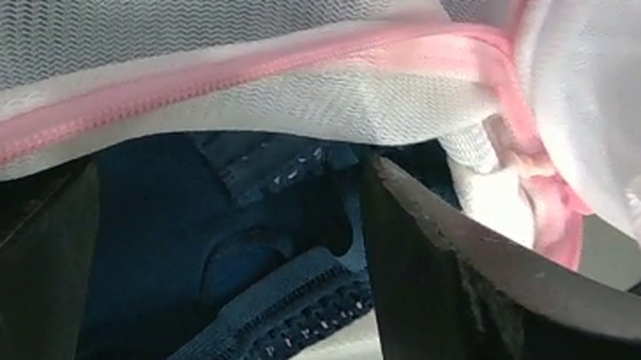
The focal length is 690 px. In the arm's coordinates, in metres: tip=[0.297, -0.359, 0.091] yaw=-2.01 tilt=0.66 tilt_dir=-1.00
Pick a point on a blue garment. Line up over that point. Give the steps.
Blue garment: at (232, 253)
Going straight down, the gripper lands at: (225, 176)
Error right in the picture ≈ -0.001 m
Error up in the picture ≈ -0.017 m
Picture right, in the arm's axes = (cos(yaw), sin(yaw)) = (cos(-2.01), sin(-2.01)) = (-0.425, -0.905)
Picture up, in the arm's axes = (-sin(yaw), cos(yaw)) = (0.905, -0.425)
Move = error right × picture right + error up × picture up = -0.001 × (-0.425, -0.905) + (-0.017) × (0.905, -0.425) = (-0.015, 0.008) m
Target = tip + move = (0.297, -0.359) + (-0.015, 0.008) = (0.282, -0.351) m
Distance to move = √((-0.015)² + 0.008²) = 0.017 m
Lined up before moving (within 0.02 m)? 0.017 < 0.02, so yes
